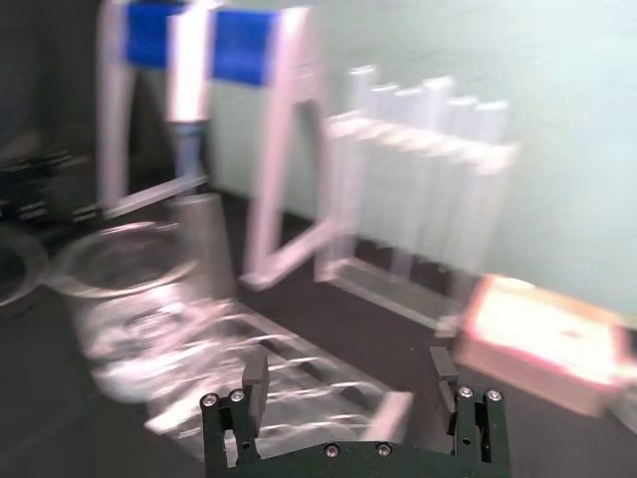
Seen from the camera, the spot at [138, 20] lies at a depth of 481 mm.
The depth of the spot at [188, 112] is 420 mm.
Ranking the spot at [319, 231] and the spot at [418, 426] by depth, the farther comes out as the spot at [319, 231].
